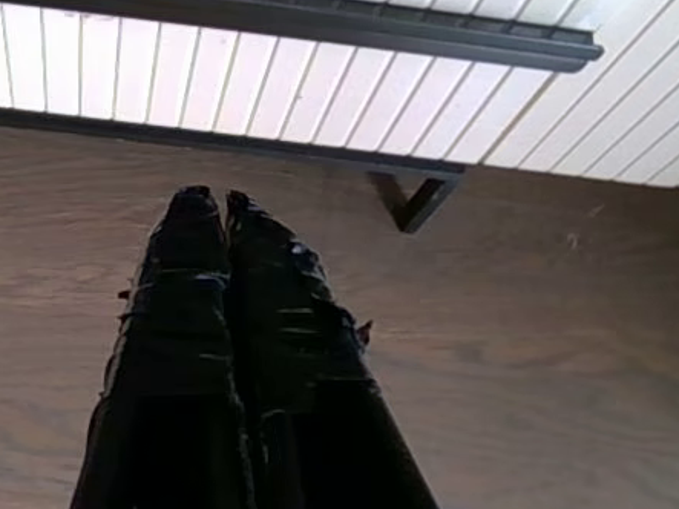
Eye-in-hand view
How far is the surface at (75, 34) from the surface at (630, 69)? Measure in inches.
about 10.9 inches
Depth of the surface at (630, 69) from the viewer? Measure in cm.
about 52.9 centimetres
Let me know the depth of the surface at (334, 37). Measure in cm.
about 47.8 centimetres
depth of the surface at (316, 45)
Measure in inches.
about 19.7 inches
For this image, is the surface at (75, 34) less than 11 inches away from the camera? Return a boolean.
false
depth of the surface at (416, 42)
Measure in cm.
about 48.3 centimetres
